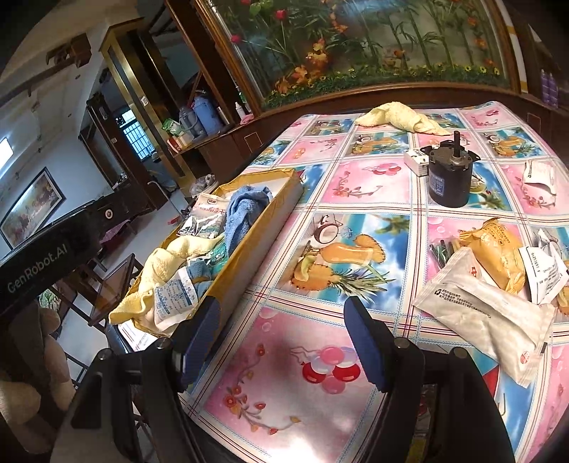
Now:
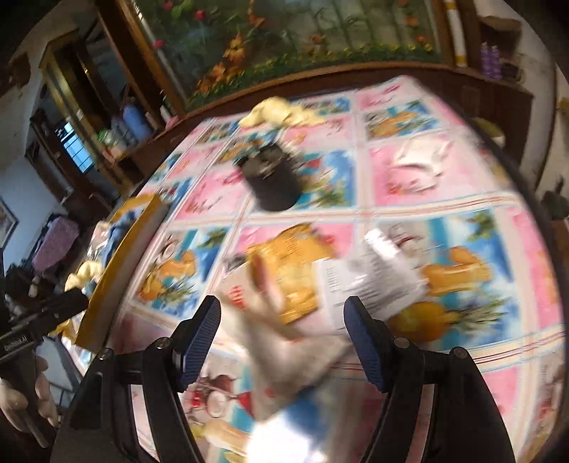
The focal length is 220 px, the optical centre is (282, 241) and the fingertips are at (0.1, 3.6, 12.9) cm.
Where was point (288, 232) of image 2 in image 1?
[492, 223]
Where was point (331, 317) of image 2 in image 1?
[537, 292]
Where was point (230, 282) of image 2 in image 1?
[464, 263]
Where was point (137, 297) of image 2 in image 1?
[286, 286]
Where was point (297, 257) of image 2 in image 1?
[509, 244]
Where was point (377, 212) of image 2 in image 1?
[528, 218]
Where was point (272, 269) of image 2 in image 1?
[497, 252]
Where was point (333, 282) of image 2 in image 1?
[537, 264]
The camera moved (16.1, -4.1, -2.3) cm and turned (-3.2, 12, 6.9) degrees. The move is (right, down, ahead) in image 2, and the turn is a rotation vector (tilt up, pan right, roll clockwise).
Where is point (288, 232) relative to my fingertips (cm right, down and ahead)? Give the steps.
Same point in image 1: (492, 223)
Lens distortion: too large to triangulate
Estimated depth ~ 19.7 cm
Right of the camera = (x - centre x) * depth / focal length = (288 - 282) * 19.7 / 220 = 0.5 cm
Down from the camera = (y - centre y) * depth / focal length = (232 - 241) * 19.7 / 220 = -0.8 cm
From the fingertips = (right, down, depth) - fingertips = (0.5, -0.8, 19.7) - (0.1, 3.6, 12.9) = (0.4, -4.4, 6.8) cm
Between the fingers? no
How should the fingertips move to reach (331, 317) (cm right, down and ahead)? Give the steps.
Same point in image 1: (537, 292)
Lens distortion: too large to triangulate
Estimated depth ~ 15.2 cm
Right of the camera ~ 3.6 cm
Down from the camera ~ 5.6 cm
From the fingertips = (right, down, depth) - fingertips = (3.6, 5.6, 15.2) - (0.1, 3.6, 12.9) = (3.5, 2.0, 2.3) cm
Between the fingers? no
